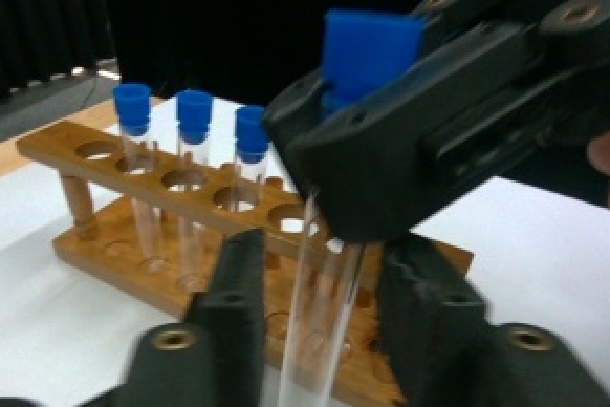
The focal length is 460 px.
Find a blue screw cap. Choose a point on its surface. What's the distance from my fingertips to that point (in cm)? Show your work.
Where the fingertips would meet: pixel (319, 282), depth ≈ 11.4 cm
Blue screw cap: pixel (131, 93), depth ≈ 20.3 cm
Ahead = object depth − fingertip depth = 20.3 − 11.4 = 8.9 cm
Right of the fingertips ≈ -7.7 cm
Down from the fingertips ≈ -7.9 cm
Distance = √(ahead² + right² + down²) = √(8.9² + (-7.7)² + (-7.9)²) = 14.2 cm
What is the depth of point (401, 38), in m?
0.078
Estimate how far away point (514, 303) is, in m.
0.285
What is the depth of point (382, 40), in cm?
7.9
